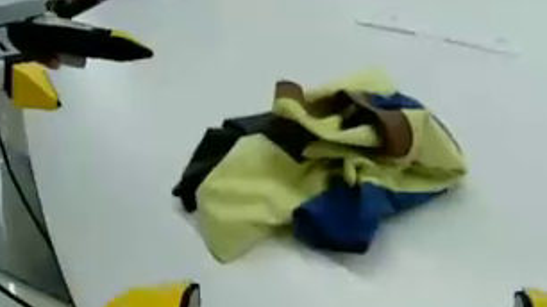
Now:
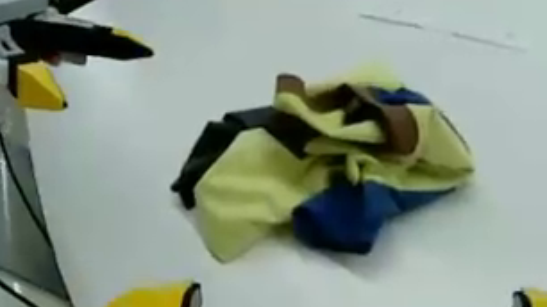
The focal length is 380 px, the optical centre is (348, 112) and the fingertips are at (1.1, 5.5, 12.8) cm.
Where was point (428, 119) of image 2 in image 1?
[422, 123]
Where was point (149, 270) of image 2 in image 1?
[148, 271]
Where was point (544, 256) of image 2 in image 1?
[538, 257]
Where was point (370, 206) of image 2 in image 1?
[367, 207]
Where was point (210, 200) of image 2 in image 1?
[210, 203]
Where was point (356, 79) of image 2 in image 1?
[353, 85]
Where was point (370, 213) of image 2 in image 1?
[367, 213]
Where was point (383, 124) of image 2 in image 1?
[379, 128]
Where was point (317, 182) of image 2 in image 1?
[315, 185]
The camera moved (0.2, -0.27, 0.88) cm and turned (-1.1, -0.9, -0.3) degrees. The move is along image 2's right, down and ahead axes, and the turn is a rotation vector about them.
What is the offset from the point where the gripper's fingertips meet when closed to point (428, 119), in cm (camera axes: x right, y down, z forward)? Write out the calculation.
Match in image 1: (422, 123)
Lens distortion: small
With the camera's turn undone = (422, 123) rotated by (1.1, 0.9, 0.3) degrees = (428, 116)
Parallax in y = 116 - 119 = -3 px, too small to triangulate
Depth ~ 27.1 cm
Right of the camera = (x - centre x) * depth / focal length = (428 - 348) * 27.1 / 380 = 5.7 cm
Down from the camera = (y - centre y) * depth / focal length = (119 - 112) * 27.1 / 380 = 0.5 cm
Offset = (right, down, depth) - fingertips = (5.7, 0.5, 27.1) - (1.1, 5.5, 12.8) = (4.6, -5.0, 14.3) cm
Between the fingers? no
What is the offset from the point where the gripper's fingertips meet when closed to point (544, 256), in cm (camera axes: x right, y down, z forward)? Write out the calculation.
Match in image 1: (538, 257)
Lens distortion: too large to triangulate
Depth ~ 23.2 cm
Right of the camera ~ 14.0 cm
Down from the camera ~ 10.3 cm
Offset = (right, down, depth) - fingertips = (14.0, 10.3, 23.2) - (1.1, 5.5, 12.8) = (12.9, 4.8, 10.4) cm
Between the fingers? no
